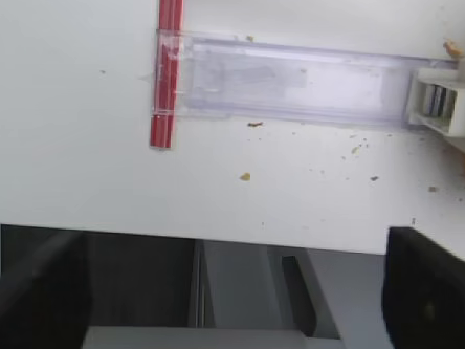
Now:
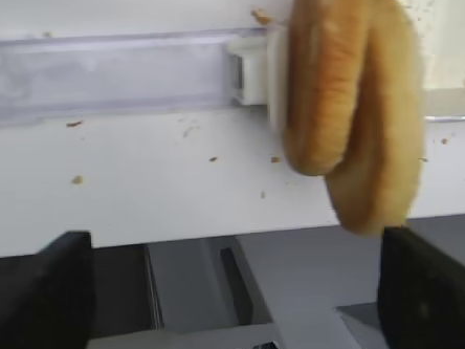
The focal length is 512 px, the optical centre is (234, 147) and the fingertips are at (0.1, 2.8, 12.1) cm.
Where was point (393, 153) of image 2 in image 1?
out of view
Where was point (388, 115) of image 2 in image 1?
out of view
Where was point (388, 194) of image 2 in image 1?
out of view
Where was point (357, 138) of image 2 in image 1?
out of view
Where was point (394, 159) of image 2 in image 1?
out of view
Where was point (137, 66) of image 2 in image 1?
[325, 80]
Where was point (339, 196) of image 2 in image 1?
out of view
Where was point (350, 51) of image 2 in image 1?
out of view
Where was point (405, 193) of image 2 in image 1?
out of view
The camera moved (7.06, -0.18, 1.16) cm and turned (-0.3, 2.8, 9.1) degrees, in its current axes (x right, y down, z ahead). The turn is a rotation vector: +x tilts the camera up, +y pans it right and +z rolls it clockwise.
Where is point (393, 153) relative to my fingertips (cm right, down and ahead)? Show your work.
In image 1: out of view, so can't triangulate
Depth by eye ≈ 15.8 cm
Right of the camera = (x − centre x) × depth ÷ focal length = (393 − 234) × 15.8 ÷ 512 = 4.9 cm
Down from the camera = (y − centre y) × depth ÷ focal length = (153 − 147) × 15.8 ÷ 512 = 0.2 cm
From the fingertips = (right, down, depth) − fingertips = (4.9, 0.2, 15.8) − (0.1, 2.8, 12.1) = (4.8, -2.6, 3.7) cm
Between the fingers? no
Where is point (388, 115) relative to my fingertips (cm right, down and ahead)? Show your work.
In image 1: out of view, so can't triangulate
Depth by eye ≈ 15.7 cm
Right of the camera = (x − centre x) × depth ÷ focal length = (388 − 234) × 15.7 ÷ 512 = 4.7 cm
Down from the camera = (y − centre y) × depth ÷ focal length = (115 − 147) × 15.7 ÷ 512 = -1.0 cm
From the fingertips = (right, down, depth) − fingertips = (4.7, -1.0, 15.7) − (0.1, 2.8, 12.1) = (4.6, -3.8, 3.6) cm
Between the fingers? no
